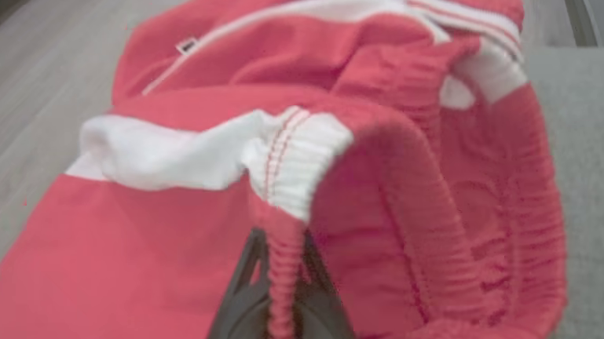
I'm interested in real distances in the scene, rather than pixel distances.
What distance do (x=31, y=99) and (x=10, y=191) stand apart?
38.4 centimetres

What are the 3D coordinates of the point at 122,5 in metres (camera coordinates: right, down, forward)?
(-0.652, -0.600, 1.403)

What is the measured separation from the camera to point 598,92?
0.714 feet

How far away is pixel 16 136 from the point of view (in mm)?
982

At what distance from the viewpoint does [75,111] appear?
3.310 ft

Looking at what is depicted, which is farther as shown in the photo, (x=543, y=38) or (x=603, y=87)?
(x=543, y=38)

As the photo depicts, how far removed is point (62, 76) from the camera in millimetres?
1149

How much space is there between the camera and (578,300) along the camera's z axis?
0.140 metres

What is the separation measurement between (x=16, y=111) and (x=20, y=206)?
42.0 centimetres

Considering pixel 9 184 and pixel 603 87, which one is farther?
pixel 9 184

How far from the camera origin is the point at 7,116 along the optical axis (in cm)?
106.0

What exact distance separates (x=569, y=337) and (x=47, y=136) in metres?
1.124

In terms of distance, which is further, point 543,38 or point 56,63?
point 56,63

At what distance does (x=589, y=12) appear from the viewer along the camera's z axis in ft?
2.250

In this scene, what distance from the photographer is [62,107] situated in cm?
103.2

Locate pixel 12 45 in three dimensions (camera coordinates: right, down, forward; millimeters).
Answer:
(-1077, -464, 1382)

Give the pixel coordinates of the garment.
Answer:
(279,139)

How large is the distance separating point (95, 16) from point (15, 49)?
318mm
